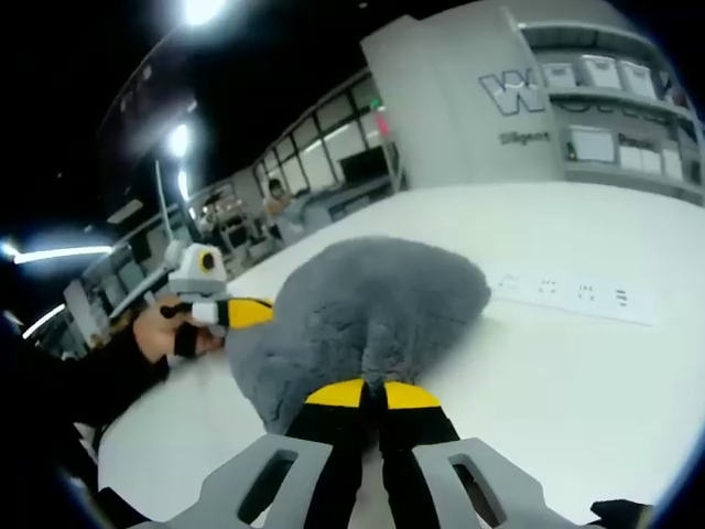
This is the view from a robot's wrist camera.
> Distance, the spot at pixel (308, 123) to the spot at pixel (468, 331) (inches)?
195 inches.
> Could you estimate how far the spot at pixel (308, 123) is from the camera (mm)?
3873 millimeters.
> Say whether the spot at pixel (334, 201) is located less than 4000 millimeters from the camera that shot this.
Yes.
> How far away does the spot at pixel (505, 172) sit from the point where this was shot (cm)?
200 centimeters.
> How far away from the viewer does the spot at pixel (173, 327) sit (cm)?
24 centimeters.
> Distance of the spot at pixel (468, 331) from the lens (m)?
0.19 meters.
